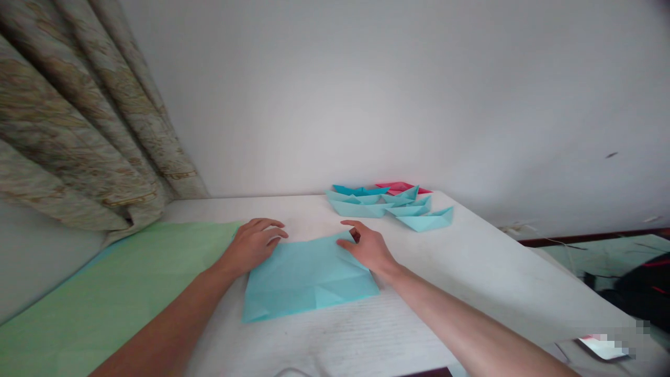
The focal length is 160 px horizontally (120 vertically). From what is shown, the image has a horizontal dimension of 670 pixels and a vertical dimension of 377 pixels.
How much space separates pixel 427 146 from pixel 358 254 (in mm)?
615

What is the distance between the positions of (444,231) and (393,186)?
8.83 inches

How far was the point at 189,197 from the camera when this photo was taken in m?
0.484

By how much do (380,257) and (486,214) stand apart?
1.030m

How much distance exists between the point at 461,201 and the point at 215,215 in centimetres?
100.2

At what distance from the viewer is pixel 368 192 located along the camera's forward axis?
544 mm

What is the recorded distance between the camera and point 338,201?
472mm

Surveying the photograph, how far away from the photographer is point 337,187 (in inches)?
21.96

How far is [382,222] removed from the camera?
1.458 ft

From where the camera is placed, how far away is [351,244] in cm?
31.9

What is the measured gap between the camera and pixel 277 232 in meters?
0.326

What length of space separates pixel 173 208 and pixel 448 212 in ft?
2.552

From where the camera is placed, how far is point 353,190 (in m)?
0.552

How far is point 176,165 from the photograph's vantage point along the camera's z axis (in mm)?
394

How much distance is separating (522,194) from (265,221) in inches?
51.91

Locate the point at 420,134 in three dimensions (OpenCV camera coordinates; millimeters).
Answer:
(354, -253, 637)

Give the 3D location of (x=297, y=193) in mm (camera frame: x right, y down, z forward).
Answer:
(-109, 43, 540)

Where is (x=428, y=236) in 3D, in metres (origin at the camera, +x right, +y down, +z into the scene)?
(0.239, 0.170, 0.393)
